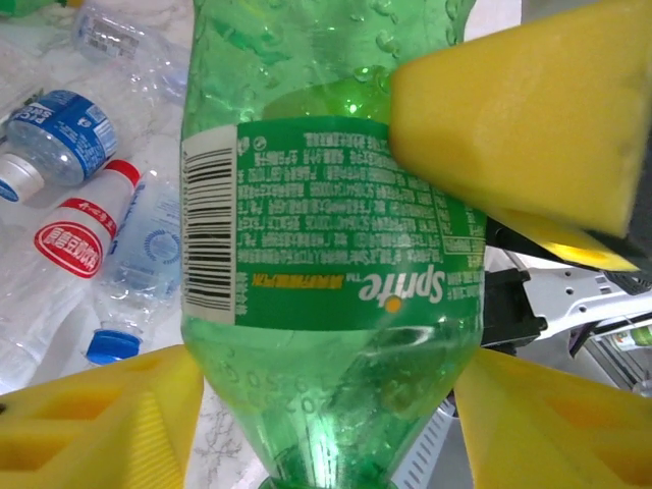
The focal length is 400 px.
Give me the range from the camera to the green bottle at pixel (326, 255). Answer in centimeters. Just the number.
6.1

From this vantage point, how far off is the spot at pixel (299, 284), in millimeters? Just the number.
62

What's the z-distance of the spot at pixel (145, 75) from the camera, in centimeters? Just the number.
39.7

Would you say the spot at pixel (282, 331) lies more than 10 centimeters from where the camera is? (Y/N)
N

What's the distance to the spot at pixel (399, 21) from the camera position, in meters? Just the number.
0.067

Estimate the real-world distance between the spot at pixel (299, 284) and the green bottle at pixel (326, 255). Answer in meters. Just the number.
0.006

